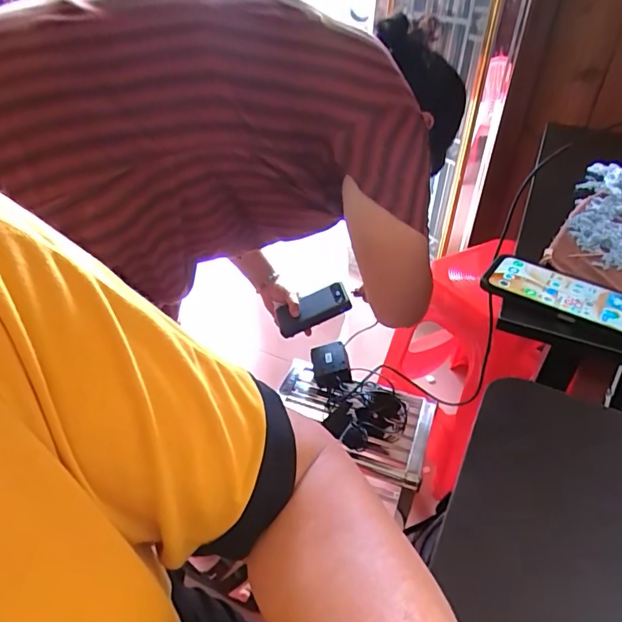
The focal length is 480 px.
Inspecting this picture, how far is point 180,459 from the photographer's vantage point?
0.736 feet

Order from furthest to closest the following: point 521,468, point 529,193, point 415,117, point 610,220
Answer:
1. point 529,193
2. point 610,220
3. point 415,117
4. point 521,468

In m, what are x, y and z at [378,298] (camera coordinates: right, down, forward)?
(0.096, -0.018, 0.680)

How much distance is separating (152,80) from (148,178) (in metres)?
0.108

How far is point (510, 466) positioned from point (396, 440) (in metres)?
0.568

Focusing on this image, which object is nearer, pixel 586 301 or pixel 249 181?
pixel 586 301

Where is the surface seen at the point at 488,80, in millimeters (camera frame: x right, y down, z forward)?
(557, -721, 1507)

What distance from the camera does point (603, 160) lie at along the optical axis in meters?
0.864

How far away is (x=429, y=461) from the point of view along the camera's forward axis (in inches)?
44.00

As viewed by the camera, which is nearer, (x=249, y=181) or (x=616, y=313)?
(x=616, y=313)

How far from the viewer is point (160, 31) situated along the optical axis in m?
0.502

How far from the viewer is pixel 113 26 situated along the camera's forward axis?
1.688 ft

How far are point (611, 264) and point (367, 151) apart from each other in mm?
327

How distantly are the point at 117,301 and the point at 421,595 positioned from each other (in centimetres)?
19.4

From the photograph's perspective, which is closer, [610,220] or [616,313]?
[616,313]

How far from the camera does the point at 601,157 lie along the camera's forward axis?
2.814 feet

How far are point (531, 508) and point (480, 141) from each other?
6.223 feet

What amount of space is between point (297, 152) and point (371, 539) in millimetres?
472

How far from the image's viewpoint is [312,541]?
0.809 feet

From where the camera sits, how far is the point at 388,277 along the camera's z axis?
0.651 meters

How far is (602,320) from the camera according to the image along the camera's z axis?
0.471 meters

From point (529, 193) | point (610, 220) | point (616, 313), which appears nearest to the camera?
point (616, 313)

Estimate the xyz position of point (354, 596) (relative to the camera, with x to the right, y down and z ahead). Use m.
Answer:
(0.020, 0.133, 0.224)
